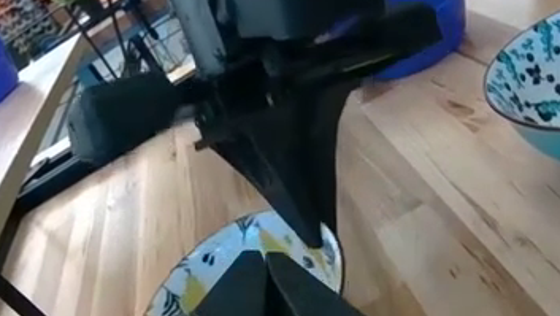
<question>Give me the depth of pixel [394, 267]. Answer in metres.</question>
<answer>0.293 m</answer>
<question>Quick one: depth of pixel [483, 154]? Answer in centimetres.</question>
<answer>33.5 cm</answer>
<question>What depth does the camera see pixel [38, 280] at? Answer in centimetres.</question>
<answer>46.8 cm</answer>
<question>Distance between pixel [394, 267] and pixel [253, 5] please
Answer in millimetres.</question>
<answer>166 mm</answer>
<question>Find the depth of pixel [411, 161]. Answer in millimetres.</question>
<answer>363 mm</answer>
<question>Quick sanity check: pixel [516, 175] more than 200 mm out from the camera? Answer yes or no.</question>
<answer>yes</answer>
